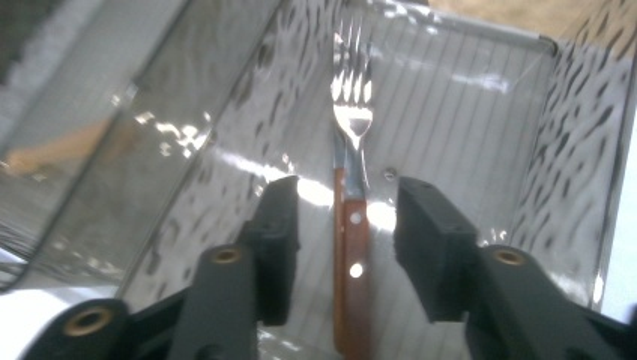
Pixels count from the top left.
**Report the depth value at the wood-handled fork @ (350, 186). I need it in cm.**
19.7

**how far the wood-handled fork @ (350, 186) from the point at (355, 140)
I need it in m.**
0.032

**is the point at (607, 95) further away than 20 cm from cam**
No.

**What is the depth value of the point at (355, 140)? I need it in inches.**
8.2

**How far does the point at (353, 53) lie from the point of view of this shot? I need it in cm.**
22.8

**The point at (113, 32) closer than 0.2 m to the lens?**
No.

